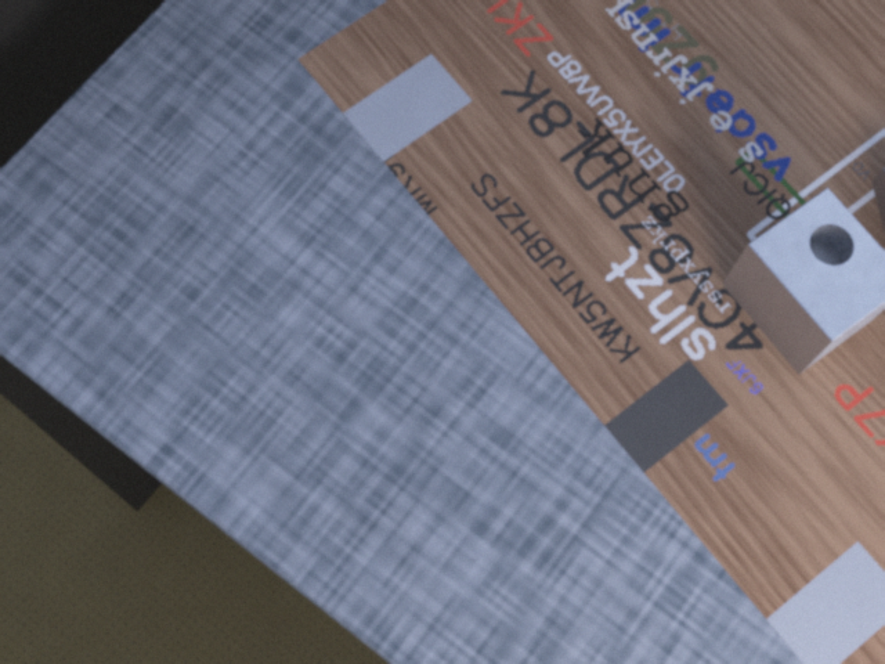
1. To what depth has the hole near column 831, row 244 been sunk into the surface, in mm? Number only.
21
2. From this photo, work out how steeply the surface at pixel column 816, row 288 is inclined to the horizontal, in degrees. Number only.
0
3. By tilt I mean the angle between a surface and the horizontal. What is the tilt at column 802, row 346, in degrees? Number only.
90
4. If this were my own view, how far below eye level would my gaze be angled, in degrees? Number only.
71
